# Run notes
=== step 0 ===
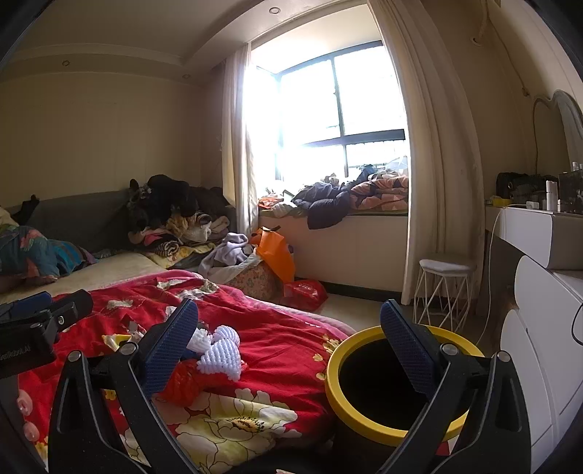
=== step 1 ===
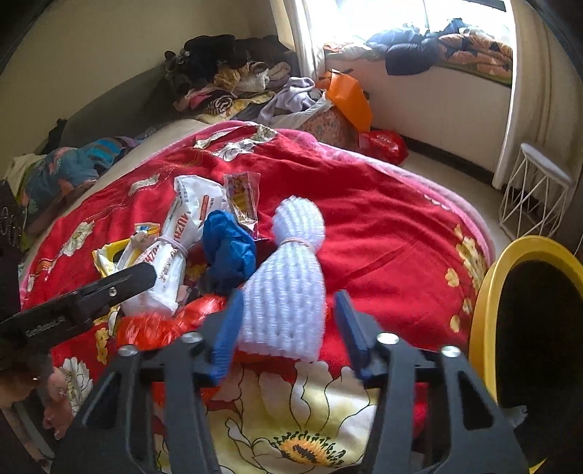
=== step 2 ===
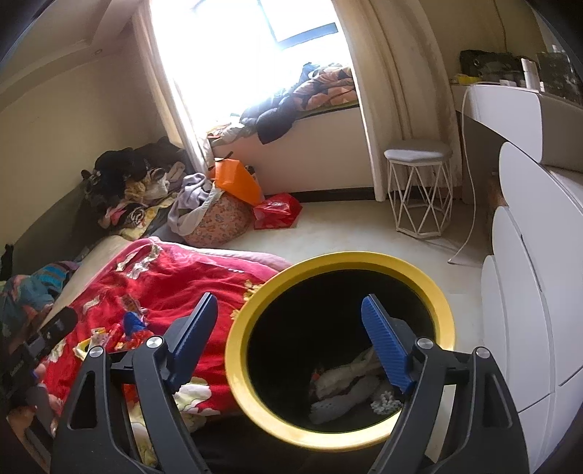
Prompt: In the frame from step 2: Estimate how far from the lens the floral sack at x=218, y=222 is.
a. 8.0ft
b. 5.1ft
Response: b

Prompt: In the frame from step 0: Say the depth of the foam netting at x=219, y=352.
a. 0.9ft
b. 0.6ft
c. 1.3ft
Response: a

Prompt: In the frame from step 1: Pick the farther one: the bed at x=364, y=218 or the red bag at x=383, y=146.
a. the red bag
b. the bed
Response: a

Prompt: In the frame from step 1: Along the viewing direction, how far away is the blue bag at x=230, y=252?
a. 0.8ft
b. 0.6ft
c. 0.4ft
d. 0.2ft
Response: b

